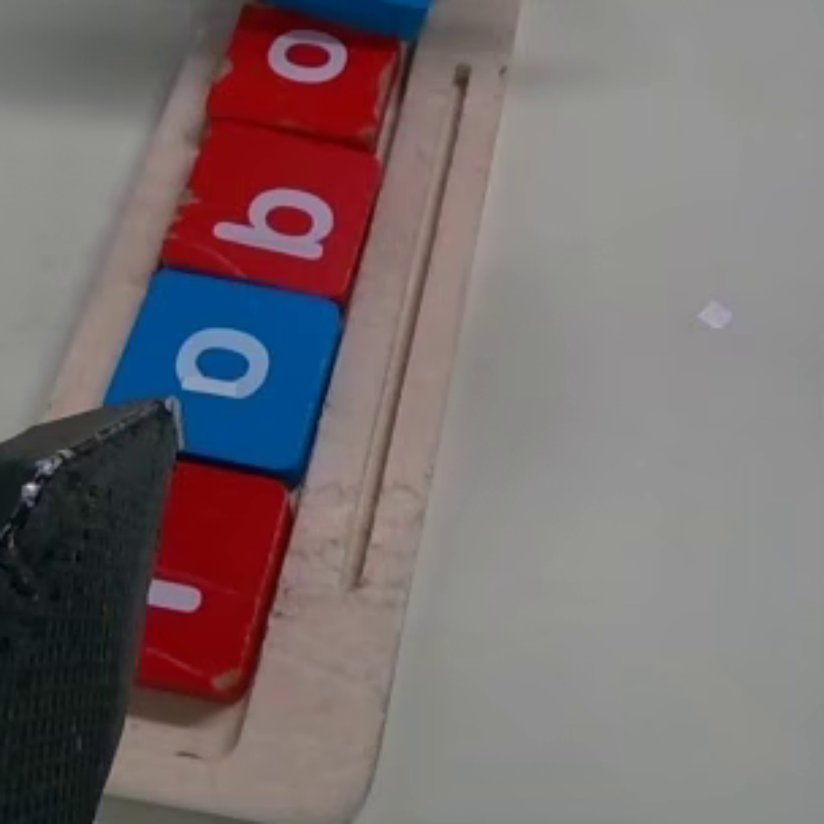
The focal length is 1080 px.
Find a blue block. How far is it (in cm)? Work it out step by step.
Position in the image: (242, 353)
Opposite edges: (128, 345), (322, 394)
Size in the image = sqrt((322 - 128)**2 + (394 - 345)**2) = 200 px
True size ~ 3.1 cm
Depth = focal length * true size / size in the image = 1080 * 3.1 / 200 = 16.7 cm
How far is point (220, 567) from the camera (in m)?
0.148
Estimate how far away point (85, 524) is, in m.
0.079
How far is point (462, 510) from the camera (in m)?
0.158
